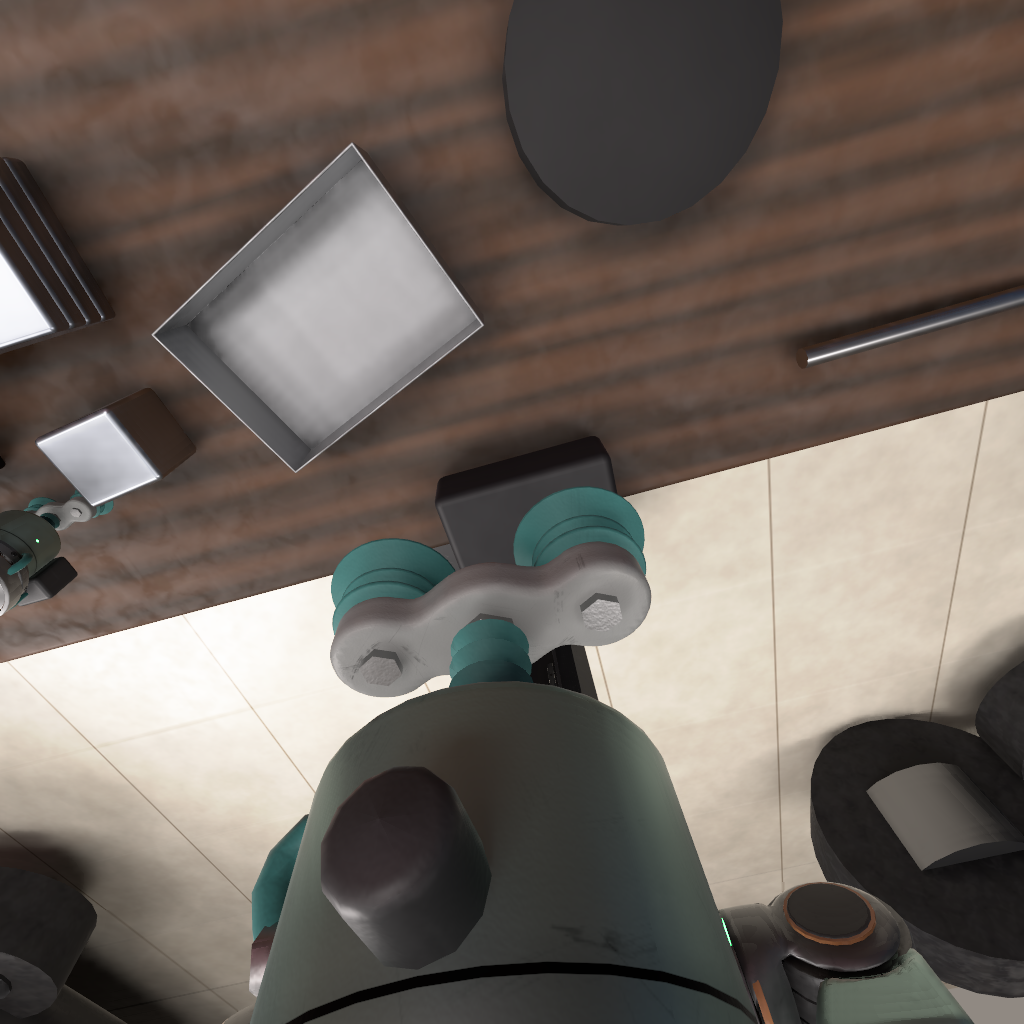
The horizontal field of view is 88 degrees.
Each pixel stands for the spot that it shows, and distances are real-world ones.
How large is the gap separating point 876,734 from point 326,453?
2.353 meters

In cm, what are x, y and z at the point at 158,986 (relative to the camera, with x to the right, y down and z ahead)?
(-181.7, 243.9, 269.2)

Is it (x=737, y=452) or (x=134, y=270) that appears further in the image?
(x=737, y=452)

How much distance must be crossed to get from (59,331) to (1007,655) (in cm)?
271.8

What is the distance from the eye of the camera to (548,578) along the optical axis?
0.356 ft

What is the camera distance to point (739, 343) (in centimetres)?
46.2

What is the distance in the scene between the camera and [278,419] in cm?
46.3

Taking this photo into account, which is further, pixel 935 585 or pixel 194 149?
pixel 935 585

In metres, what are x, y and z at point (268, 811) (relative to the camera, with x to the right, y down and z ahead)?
(-0.966, 1.189, 2.079)

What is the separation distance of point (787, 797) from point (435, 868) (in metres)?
2.788

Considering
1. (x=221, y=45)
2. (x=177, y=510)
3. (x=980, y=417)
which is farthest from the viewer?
(x=980, y=417)

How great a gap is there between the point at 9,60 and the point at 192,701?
6.137 feet

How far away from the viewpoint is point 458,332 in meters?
0.441

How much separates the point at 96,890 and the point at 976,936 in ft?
10.560

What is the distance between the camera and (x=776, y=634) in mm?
1798

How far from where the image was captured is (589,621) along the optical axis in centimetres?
10.8

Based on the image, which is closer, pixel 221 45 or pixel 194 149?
pixel 221 45

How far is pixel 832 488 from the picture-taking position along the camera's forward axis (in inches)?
60.50

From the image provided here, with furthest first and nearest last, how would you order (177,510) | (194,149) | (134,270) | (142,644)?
(142,644) → (177,510) → (134,270) → (194,149)

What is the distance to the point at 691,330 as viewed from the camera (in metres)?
0.454

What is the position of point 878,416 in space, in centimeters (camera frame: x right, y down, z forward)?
(35.2, -9.2, 50.3)

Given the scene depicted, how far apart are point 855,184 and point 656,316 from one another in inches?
6.86

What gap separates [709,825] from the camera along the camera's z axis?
231.7cm
